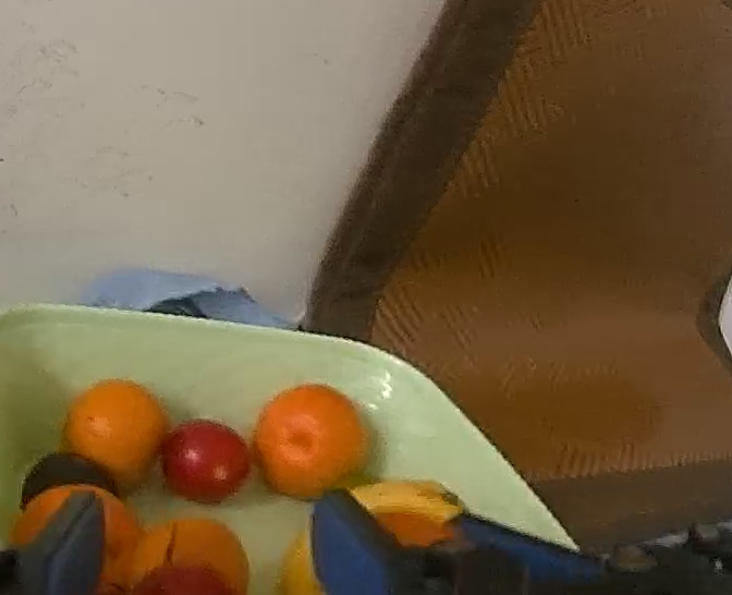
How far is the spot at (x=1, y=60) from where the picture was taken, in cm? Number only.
24.0

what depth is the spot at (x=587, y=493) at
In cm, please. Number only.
36.0

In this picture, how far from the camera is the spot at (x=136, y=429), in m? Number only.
0.241

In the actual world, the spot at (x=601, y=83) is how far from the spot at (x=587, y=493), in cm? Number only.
18.6

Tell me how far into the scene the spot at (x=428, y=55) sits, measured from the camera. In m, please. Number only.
0.308

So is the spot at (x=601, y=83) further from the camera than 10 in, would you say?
yes

